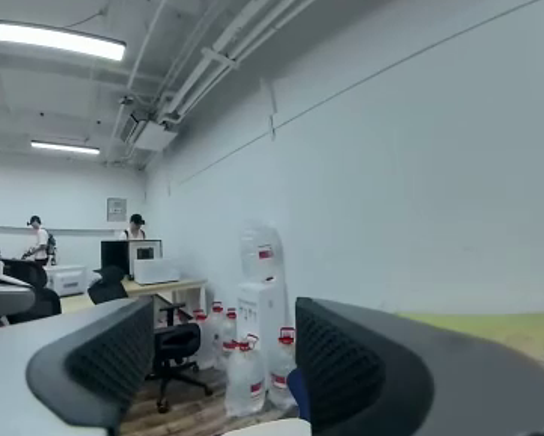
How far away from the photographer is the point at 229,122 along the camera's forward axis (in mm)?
2599

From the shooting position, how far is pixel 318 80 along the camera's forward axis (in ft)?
5.572

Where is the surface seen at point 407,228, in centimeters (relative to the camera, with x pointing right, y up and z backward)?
(80.5, -7.3, -131.8)

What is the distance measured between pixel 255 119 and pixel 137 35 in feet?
6.290

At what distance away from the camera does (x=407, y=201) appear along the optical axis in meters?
1.314

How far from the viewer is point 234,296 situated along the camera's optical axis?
251.5 cm

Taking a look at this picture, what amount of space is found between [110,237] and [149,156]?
2.336 metres

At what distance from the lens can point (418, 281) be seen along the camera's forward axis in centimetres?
127.1

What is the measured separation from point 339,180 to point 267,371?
156.3cm

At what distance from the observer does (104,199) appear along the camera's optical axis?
4.714 meters

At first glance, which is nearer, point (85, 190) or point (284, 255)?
point (284, 255)

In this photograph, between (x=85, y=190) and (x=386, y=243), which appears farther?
(x=85, y=190)

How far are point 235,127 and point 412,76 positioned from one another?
6.088 ft

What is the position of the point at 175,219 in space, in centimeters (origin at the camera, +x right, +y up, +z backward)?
(-171.0, -5.0, -381.6)

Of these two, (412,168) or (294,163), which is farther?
(294,163)

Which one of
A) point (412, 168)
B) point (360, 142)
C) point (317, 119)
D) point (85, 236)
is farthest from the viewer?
point (85, 236)

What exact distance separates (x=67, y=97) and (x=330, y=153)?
407.2 centimetres

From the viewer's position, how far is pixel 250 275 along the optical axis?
1960 millimetres

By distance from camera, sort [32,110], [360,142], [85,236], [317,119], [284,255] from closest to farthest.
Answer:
[360,142] → [317,119] → [284,255] → [32,110] → [85,236]

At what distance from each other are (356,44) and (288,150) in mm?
1006

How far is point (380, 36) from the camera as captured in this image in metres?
1.297

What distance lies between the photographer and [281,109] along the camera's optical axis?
200.1cm

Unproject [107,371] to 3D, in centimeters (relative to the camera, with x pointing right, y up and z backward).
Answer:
(-5.5, -5.8, -6.0)
